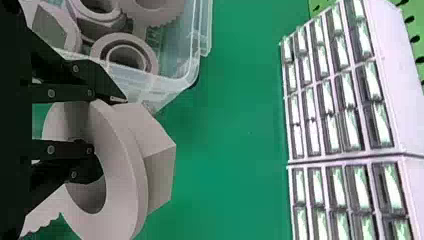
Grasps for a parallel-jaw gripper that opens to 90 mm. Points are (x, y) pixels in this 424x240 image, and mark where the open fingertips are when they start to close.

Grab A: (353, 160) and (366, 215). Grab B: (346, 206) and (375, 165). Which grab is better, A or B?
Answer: A

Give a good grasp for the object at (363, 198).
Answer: [[355, 160], [366, 214]]

